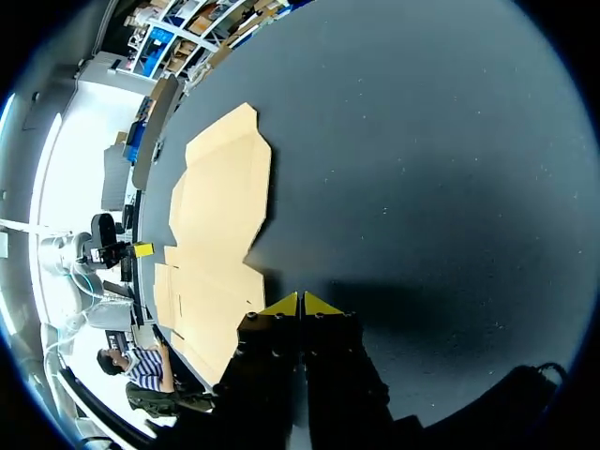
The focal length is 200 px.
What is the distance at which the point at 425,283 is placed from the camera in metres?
0.093

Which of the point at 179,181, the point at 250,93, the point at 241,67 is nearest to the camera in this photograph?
the point at 250,93

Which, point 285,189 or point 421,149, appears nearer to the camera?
point 421,149

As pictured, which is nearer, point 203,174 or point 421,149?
point 421,149

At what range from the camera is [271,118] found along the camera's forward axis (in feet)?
0.593

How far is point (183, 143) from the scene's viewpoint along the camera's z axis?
1.147 feet

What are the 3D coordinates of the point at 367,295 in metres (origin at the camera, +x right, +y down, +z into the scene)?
(0.040, 0.043, 0.112)

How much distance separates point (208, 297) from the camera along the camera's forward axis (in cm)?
21.9

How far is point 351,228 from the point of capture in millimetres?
124

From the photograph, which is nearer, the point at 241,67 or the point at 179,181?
the point at 241,67

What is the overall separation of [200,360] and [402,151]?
37.5 centimetres

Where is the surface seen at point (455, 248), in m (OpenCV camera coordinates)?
(0.084, 0.013, 0.085)

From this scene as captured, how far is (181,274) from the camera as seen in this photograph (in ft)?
0.914

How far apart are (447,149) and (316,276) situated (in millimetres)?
122

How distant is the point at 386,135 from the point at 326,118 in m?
0.053

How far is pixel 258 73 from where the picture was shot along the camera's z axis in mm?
214

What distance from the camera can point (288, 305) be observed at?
91mm

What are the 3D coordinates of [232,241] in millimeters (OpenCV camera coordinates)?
(-72, 16, 194)

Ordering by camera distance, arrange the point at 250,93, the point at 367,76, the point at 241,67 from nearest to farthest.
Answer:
the point at 367,76, the point at 250,93, the point at 241,67

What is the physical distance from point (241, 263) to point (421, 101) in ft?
0.671

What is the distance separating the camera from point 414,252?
9.9cm

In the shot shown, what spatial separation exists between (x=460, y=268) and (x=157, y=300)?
0.455 m

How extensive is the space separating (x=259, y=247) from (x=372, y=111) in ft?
0.473
